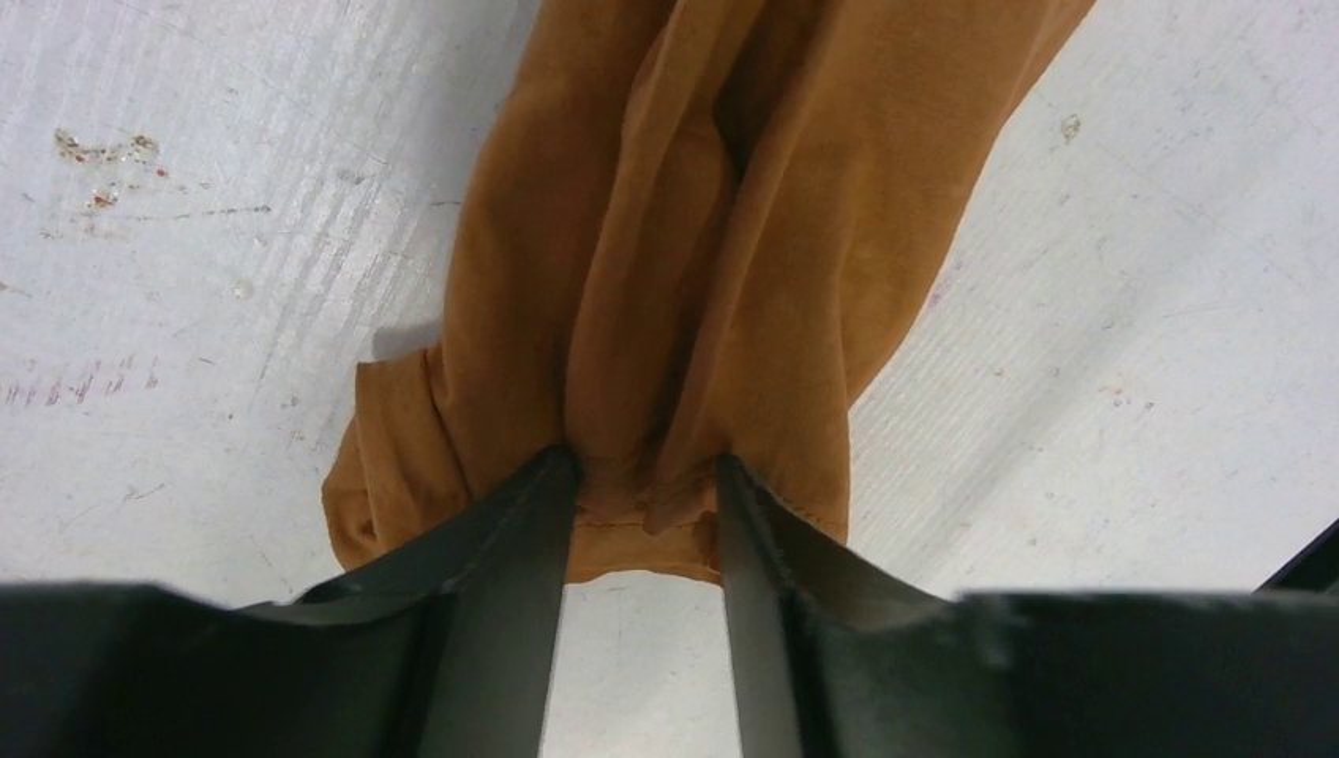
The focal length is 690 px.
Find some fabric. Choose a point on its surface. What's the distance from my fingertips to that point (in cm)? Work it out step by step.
Where the fingertips would meet: at (642, 465), depth ~ 14.9 cm
Fabric: at (731, 158), depth ~ 11.9 cm
Ahead = object depth - fingertip depth = 11.9 - 14.9 = -3.0 cm
Right of the fingertips ~ 1.7 cm
Down from the fingertips ~ -5.7 cm
Straight-line distance = sqrt(ahead**2 + right**2 + down**2) = sqrt((-3.0)**2 + 1.7**2 + (-5.7)**2) = 6.7 cm
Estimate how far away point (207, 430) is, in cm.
14.1
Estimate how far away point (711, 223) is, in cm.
12.0
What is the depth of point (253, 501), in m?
0.151
